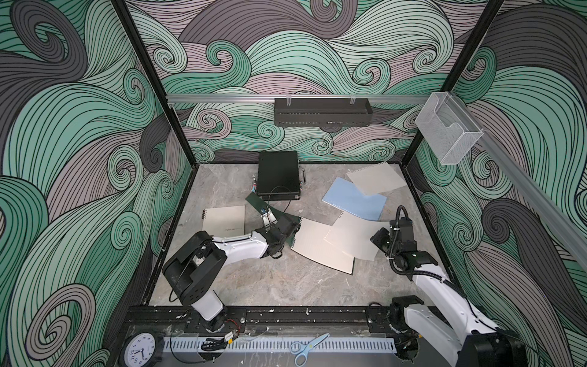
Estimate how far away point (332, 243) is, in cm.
94.6
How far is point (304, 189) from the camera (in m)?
1.120
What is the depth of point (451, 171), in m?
0.932
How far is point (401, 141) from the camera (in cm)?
118.0
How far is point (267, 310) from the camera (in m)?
0.780
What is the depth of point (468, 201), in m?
0.845
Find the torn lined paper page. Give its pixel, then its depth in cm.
(374, 180), 116.8 cm
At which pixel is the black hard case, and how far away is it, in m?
(278, 173), 1.135 m
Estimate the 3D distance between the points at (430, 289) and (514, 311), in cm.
39.9
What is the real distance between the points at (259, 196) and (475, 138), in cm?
85.3
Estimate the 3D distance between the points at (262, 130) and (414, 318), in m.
0.952
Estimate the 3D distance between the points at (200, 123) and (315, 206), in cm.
69.7
